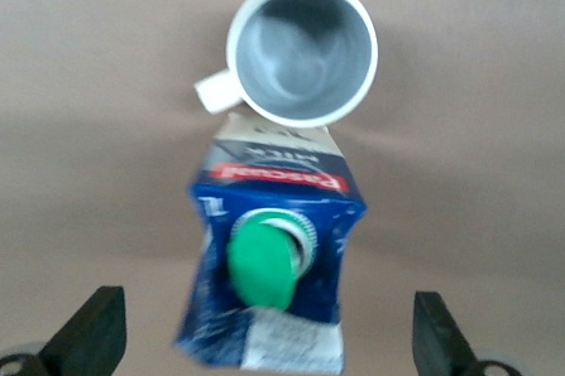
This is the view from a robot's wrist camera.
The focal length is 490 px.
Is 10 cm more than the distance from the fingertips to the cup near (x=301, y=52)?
No.
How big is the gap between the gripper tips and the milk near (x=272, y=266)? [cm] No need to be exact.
roughly 2 cm
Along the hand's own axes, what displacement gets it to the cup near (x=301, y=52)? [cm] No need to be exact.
1 cm to the right, 10 cm up and 21 cm forward.
